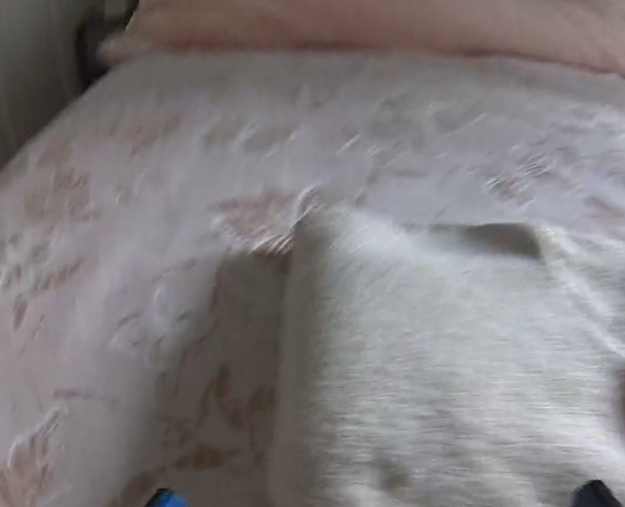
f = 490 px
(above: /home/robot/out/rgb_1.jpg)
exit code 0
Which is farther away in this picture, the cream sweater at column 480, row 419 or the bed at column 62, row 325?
The bed.
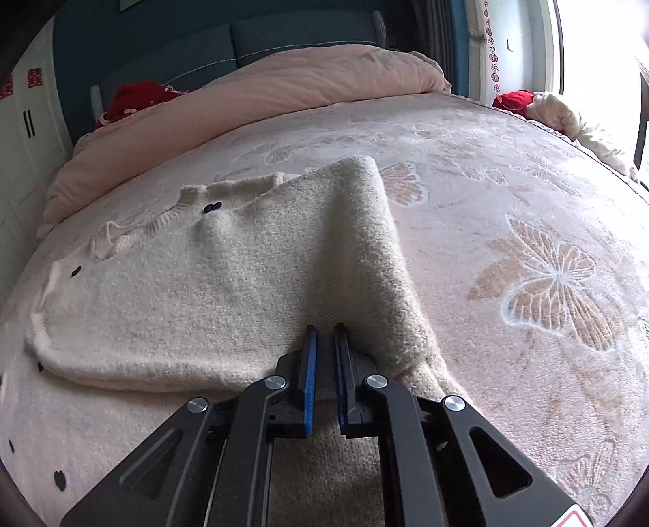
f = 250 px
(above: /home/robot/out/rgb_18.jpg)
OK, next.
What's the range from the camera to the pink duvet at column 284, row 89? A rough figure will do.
62 centimeters.
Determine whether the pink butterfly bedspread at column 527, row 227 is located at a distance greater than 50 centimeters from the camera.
No.
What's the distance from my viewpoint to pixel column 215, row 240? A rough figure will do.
20 centimeters.
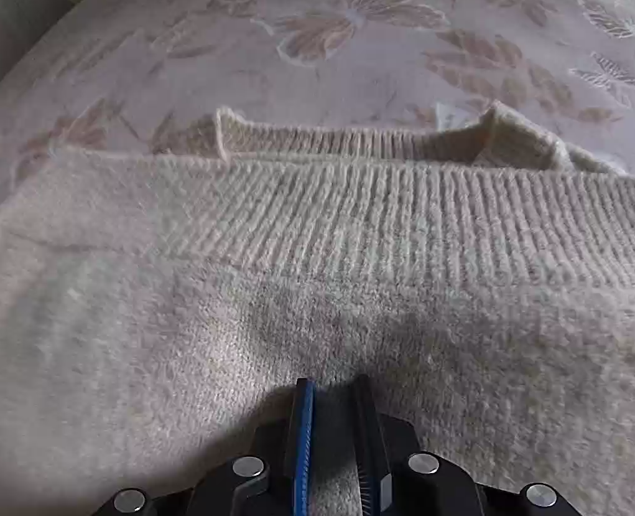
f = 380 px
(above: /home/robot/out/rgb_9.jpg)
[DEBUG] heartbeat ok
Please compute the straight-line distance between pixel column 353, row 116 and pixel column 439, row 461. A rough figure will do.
20 centimeters.
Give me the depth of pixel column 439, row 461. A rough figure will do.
7 centimeters.
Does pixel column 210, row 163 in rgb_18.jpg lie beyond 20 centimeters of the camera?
Yes.
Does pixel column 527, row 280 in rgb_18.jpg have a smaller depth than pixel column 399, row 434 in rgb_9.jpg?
No.
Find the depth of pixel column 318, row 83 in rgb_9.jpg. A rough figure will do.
25 centimeters.
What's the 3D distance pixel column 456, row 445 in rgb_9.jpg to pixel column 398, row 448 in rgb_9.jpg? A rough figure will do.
3 centimeters.
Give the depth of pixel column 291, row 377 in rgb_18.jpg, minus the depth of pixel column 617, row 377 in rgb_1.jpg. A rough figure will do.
-13 centimeters.
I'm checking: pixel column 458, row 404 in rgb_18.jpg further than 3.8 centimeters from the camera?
Yes.
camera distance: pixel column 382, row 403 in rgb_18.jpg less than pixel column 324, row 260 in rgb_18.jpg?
Yes.
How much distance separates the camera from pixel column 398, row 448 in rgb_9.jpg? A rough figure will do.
8 centimeters.
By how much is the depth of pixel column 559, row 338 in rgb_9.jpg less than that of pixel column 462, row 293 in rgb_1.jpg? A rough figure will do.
16 centimeters.
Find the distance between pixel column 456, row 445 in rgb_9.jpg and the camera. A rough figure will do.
10 centimeters.
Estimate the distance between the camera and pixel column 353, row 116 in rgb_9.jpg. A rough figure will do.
22 centimeters.
